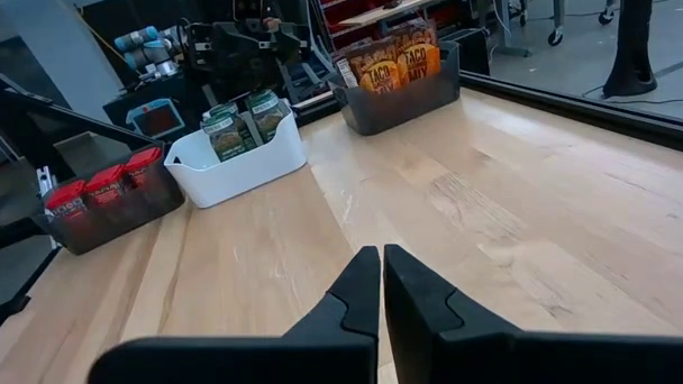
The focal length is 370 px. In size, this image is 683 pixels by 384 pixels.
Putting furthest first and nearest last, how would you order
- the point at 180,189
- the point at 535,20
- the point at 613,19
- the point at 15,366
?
the point at 535,20, the point at 613,19, the point at 180,189, the point at 15,366

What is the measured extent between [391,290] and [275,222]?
1.191ft

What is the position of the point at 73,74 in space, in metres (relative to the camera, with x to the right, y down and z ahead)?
(-3.486, -1.527, 4.728)

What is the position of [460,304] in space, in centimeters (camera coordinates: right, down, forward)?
(2.2, 2.1, 6.8)

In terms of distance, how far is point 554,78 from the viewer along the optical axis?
8.975 ft

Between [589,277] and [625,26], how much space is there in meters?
2.61

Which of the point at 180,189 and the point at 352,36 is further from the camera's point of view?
the point at 352,36

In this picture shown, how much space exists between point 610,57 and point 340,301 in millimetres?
3487

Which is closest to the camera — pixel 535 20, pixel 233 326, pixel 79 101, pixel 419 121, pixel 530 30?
pixel 233 326

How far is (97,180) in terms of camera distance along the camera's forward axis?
530 millimetres

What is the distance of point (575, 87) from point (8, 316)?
3.00 meters

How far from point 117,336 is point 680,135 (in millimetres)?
548

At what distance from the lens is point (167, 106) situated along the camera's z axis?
2.51 meters

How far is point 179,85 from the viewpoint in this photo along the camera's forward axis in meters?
2.49

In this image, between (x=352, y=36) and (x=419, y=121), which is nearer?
(x=419, y=121)

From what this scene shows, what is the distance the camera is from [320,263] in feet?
1.13

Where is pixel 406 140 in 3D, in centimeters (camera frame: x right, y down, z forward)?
(9.2, -7.3, 52.1)

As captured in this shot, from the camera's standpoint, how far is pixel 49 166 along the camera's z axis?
0.64 metres

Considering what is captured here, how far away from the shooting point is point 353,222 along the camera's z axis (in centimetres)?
38.8

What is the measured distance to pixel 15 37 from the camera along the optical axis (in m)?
4.53

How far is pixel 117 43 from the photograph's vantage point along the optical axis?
240.9cm

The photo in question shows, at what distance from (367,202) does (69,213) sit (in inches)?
16.88

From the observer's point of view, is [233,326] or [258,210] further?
[258,210]
